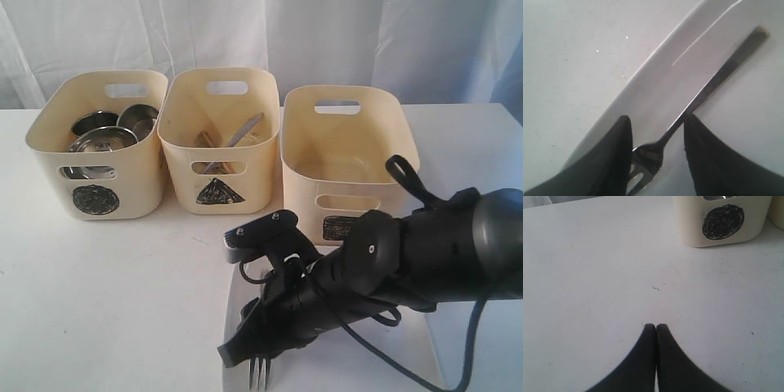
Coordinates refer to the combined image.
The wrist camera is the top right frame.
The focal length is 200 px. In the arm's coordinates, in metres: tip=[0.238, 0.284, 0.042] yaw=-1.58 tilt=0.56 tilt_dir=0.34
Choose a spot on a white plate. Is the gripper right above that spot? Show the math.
White plate: pixel (751, 130)
Spot straight below the gripper: (661, 137)
Error right in the image ≈ 0.065 m
Error up in the image ≈ 0.007 m
Image right, in the arm's axes = (cos(yaw), sin(yaw)) = (cos(-1.58), sin(-1.58)) = (-0.009, -1.000)
Image up, in the arm's axes = (-sin(yaw), cos(yaw)) = (1.000, -0.009)
Move = error right · image right + error up · image up = 0.065 · (-0.009, -1.000) + 0.007 · (1.000, -0.009) = (0.006, -0.065) m
Goal = tip + move = (0.238, 0.284) + (0.006, -0.065) = (0.244, 0.219) m
Length of the move = √(0.006² + (-0.065)²) = 0.065 m
Lined up (within 0.02 m)? 0.065 ≥ 0.02, so no
